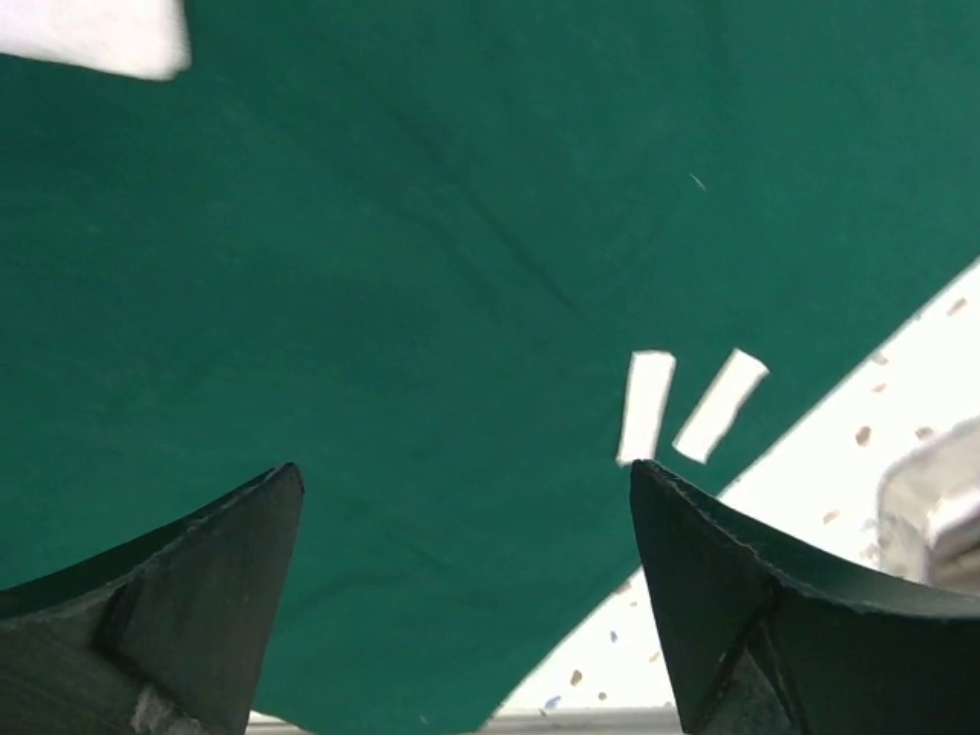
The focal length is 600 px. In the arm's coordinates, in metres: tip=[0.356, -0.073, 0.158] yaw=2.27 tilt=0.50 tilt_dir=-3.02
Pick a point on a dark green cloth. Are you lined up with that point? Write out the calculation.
Dark green cloth: pixel (375, 251)
Where the gripper would land: (389, 300)
Gap right in the image ≈ -0.004 m
Gap up in the image ≈ 0.023 m
Image right, in the arm's axes = (cos(yaw), sin(yaw)) = (cos(2.27), sin(2.27)) = (-0.644, 0.765)
Image up, in the arm's axes = (-sin(yaw), cos(yaw)) = (-0.765, -0.644)
Move = gap right × image right + gap up × image up = -0.004 × (-0.644, 0.765) + 0.023 × (-0.765, -0.644) = (-0.015, -0.018) m
Goal = tip + move = (0.356, -0.073) + (-0.015, -0.018) = (0.341, -0.091) m
Length of the move = √((-0.015)² + (-0.018)²) = 0.023 m
Lined up (within 0.02 m)? 0.023 ≥ 0.02, so no
